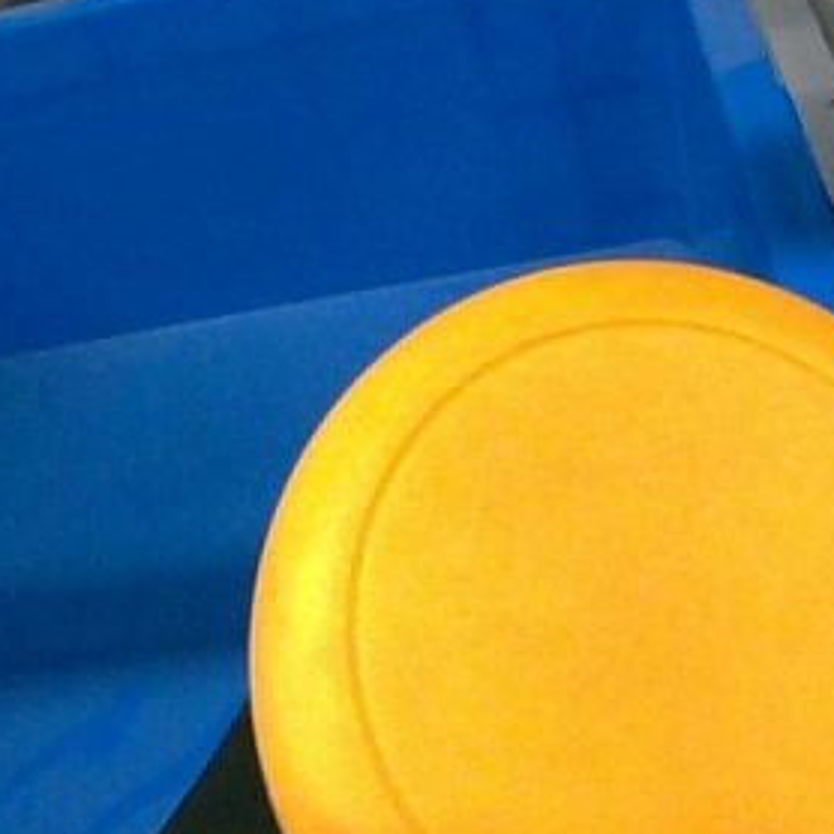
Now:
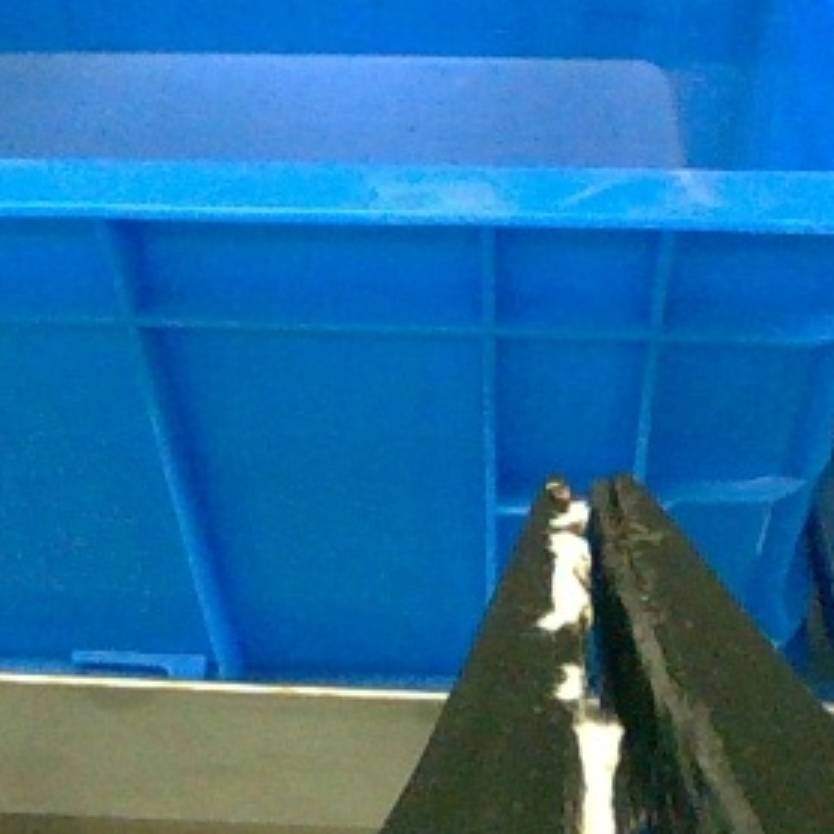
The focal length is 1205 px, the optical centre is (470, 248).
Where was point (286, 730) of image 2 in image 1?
out of view
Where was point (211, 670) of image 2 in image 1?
out of view
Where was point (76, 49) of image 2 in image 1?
[85, 337]
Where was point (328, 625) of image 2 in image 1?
out of view
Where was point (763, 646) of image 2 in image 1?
on the gripper
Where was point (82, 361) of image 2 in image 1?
out of view
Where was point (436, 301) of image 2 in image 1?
out of view
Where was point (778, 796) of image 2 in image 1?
on the gripper
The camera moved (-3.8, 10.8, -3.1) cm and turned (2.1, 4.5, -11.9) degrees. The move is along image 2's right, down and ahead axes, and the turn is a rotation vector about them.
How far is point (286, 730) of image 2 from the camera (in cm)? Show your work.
Match in image 1: out of view, so can't triangulate
Depth by eye ≈ 29.2 cm
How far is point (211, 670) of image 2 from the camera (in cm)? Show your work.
Match in image 1: out of view, so can't triangulate
Depth by eye ≈ 29.2 cm
